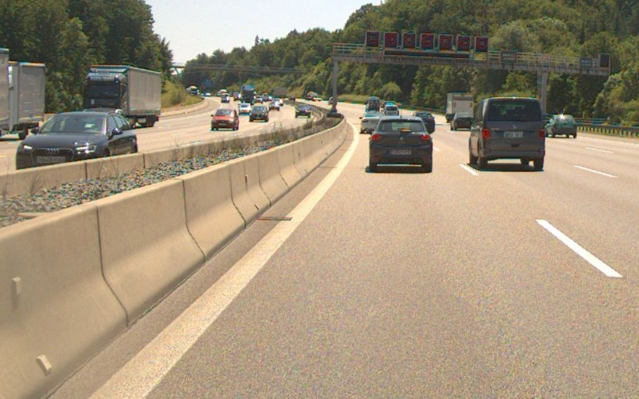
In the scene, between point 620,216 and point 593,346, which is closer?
point 593,346

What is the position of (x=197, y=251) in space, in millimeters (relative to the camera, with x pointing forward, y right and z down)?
(11359, -1187, 482)

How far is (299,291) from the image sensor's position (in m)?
9.85

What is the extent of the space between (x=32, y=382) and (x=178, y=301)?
3253mm

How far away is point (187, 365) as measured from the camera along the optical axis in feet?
23.1

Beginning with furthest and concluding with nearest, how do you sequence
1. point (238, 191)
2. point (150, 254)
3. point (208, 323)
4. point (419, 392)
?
point (238, 191)
point (150, 254)
point (208, 323)
point (419, 392)

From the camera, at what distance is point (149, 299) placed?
888 centimetres

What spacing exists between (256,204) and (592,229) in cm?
491

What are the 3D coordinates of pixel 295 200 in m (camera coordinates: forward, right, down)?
(19.60, -0.41, 0.02)

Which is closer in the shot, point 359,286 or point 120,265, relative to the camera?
point 120,265

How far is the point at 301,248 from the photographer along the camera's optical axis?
12.9 m

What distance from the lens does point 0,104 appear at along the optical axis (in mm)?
39437

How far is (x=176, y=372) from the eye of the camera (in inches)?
269

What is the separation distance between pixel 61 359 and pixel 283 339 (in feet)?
5.66

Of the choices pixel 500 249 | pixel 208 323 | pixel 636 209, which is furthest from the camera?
pixel 636 209

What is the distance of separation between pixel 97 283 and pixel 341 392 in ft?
7.49

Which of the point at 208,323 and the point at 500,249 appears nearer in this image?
the point at 208,323

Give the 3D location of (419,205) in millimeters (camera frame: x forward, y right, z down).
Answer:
(18616, 1652, 103)

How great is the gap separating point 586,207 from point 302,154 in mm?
10143

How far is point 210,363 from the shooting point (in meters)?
7.08

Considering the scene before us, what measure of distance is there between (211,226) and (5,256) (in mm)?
6770

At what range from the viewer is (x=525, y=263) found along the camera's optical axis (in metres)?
11.5

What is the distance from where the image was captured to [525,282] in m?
10.4
